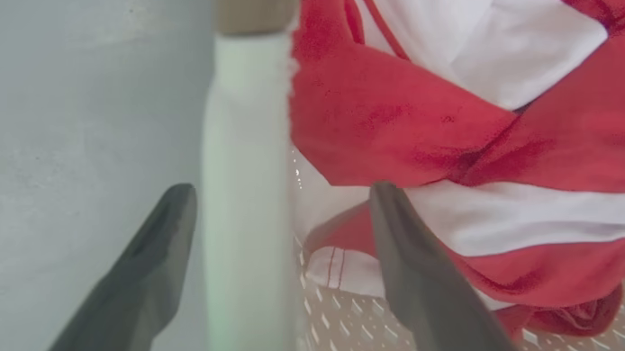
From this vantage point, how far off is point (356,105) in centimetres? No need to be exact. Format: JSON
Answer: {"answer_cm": 20}
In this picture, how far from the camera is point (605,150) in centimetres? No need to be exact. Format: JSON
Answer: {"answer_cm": 18}
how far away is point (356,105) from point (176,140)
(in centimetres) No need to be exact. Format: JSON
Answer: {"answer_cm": 9}
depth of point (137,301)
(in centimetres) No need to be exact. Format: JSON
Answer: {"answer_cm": 7}
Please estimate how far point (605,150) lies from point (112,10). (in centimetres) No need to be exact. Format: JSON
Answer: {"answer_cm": 22}
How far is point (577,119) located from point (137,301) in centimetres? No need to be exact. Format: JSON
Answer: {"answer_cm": 19}
